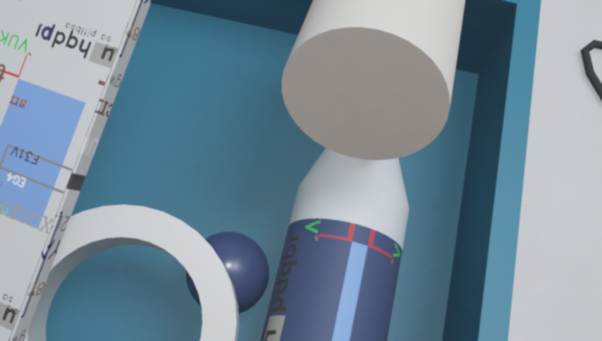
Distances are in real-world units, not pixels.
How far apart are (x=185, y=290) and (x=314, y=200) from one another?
0.299ft

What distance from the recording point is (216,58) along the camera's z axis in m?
0.423

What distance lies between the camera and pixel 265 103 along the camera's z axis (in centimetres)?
41.1

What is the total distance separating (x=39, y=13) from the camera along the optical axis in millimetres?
291

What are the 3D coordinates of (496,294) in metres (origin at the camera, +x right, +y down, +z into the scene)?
(0.087, 0.055, 0.296)

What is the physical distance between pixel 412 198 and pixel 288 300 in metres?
0.115

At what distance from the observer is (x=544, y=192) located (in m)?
0.399

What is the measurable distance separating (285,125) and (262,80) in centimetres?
3.4

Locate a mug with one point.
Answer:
(374, 74)

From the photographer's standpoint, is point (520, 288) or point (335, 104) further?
point (520, 288)

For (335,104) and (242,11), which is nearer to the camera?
(335,104)

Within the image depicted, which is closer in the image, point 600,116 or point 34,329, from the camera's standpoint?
point 34,329

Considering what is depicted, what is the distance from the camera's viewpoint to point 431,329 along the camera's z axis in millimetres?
360

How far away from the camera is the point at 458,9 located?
0.286 metres

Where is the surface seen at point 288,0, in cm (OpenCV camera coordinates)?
(-0.7, -10.2, 40.3)

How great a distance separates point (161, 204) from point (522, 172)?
196 mm

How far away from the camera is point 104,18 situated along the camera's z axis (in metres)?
0.284

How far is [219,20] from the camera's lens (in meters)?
0.434
